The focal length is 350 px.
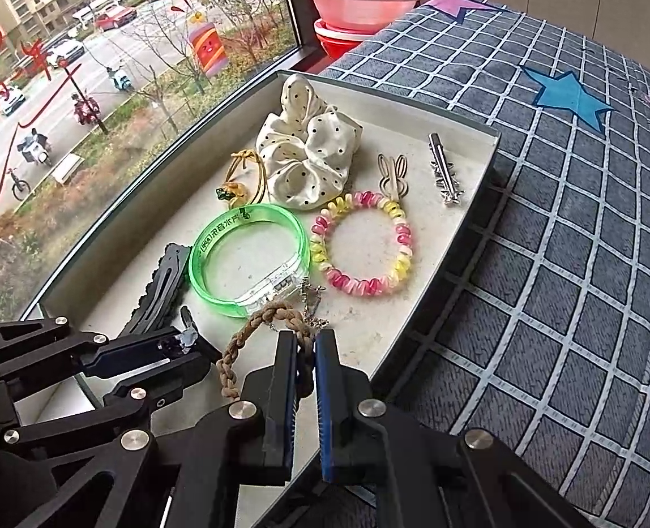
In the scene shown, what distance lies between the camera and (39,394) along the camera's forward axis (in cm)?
18.0

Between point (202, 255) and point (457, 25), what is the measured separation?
466 millimetres

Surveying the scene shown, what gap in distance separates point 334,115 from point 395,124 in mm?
61

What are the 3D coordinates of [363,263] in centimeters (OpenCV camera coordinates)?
(2.3, 0.0, 20.8)

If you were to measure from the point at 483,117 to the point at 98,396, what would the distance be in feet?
1.22

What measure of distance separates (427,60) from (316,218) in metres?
0.27

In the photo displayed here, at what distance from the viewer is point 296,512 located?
143 millimetres

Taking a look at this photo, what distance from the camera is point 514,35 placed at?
0.36 m

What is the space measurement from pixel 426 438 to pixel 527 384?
132mm

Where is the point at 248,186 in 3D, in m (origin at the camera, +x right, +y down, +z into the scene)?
(-0.057, -0.058, 0.254)

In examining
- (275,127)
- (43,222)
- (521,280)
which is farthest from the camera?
(43,222)

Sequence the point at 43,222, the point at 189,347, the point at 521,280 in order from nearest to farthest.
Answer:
the point at 189,347 → the point at 521,280 → the point at 43,222

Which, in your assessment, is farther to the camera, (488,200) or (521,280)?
(488,200)

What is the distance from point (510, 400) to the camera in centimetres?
15.8

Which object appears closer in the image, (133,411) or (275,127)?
(133,411)

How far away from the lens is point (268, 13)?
955mm

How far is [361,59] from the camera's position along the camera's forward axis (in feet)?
1.13

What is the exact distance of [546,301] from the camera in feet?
0.60

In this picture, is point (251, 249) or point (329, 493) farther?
point (251, 249)

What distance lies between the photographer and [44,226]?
0.69 meters

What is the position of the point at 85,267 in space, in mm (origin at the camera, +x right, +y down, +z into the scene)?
(-173, 4, 211)

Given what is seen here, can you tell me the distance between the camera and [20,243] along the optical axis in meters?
0.65

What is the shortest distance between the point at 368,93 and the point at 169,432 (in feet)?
0.92
